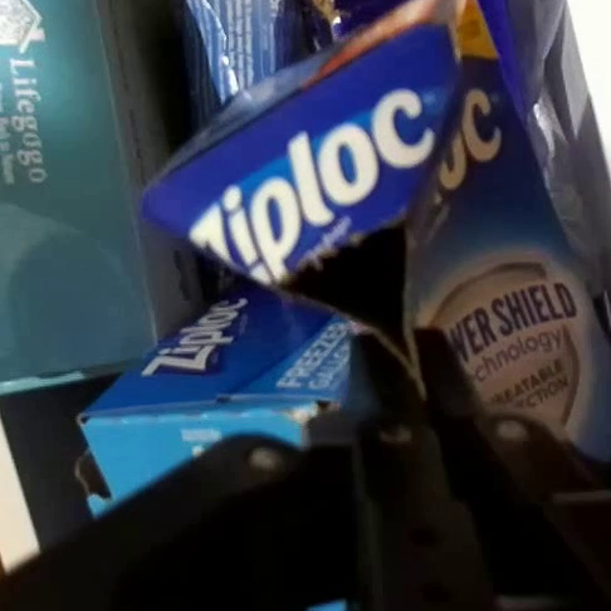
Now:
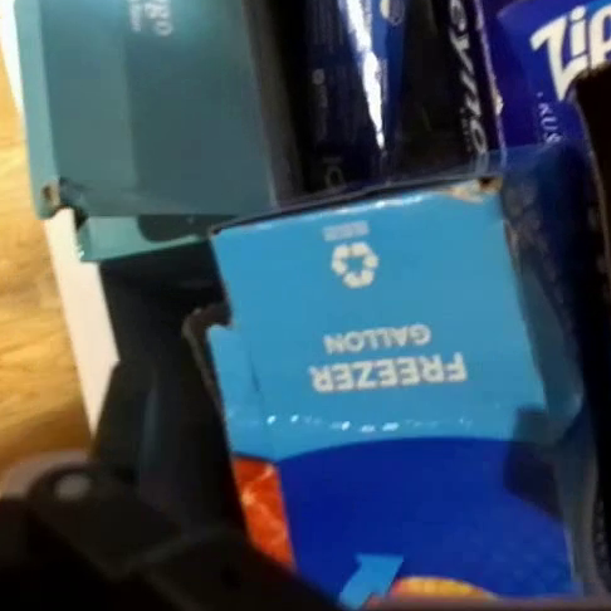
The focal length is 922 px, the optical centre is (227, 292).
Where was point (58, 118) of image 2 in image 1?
out of view
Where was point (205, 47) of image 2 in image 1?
[81, 187]
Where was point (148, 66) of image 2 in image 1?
[24, 218]
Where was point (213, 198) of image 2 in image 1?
[95, 350]
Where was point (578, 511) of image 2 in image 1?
out of view
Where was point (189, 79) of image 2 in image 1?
[66, 227]
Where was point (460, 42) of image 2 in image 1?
hidden
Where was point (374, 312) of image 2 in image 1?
hidden
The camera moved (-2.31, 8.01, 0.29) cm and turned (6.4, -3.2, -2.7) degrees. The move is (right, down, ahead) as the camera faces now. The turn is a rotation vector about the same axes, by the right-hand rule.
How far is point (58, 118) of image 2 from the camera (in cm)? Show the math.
In image 1: out of view, so can't triangulate
Estimated depth ≈ 28.2 cm
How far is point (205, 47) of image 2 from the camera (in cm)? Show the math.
In image 1: (81, 187)
Lens distortion: small
Without the rotation = (81, 187) rotated by (-6.4, 3.2, 2.7) degrees = (137, 285)
Parallax in y = 285 - 47 = 238 px
Pixels from centre = 285 - 292 = -7 px
Depth = (focal length * move down - pixels from centre * move ahead) / parallax = (922 * 8.01 - (-7) * 0.29) / 238 = (7385.22 - (-2.03)) / 238 = 7387.25 / 238 = 31.0 cm
